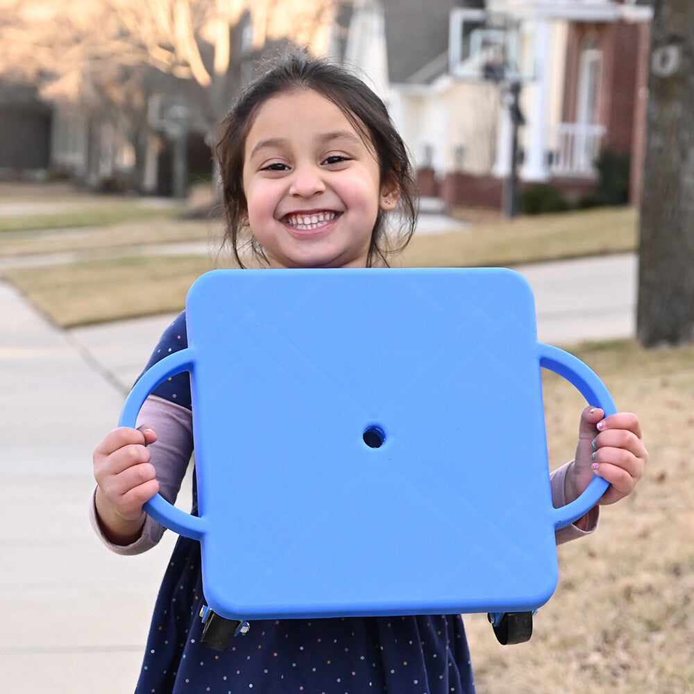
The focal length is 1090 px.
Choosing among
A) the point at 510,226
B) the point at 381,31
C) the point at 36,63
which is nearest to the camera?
the point at 510,226

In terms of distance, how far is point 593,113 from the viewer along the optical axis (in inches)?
822

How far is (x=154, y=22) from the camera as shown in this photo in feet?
71.9

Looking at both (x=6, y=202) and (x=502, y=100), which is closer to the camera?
(x=502, y=100)

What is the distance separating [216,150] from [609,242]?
10.7m

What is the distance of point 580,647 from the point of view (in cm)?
316

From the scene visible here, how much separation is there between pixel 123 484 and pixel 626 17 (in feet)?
64.6

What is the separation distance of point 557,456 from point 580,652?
182 centimetres

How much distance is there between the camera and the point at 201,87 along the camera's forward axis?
75.2 ft

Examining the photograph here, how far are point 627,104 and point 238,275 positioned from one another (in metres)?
19.4

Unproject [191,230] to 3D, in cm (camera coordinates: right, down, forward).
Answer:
(-282, -211, 1978)

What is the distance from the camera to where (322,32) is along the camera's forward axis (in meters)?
25.2

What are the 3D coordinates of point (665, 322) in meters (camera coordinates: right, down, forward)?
(2.03, -0.16, 6.97)

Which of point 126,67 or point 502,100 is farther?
point 126,67

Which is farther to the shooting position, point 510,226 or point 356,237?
point 510,226

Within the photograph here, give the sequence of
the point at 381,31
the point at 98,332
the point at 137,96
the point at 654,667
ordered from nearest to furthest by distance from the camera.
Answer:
the point at 654,667 < the point at 98,332 < the point at 381,31 < the point at 137,96

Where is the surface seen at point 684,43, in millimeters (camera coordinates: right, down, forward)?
(2079, -1869, 6723)

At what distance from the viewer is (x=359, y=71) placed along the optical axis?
2521 mm

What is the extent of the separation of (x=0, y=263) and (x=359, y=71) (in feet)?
46.5

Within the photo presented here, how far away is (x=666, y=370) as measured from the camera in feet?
21.0

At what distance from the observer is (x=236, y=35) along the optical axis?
2280cm

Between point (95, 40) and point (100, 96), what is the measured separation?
49.5 feet

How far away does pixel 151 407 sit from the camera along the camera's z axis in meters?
1.79
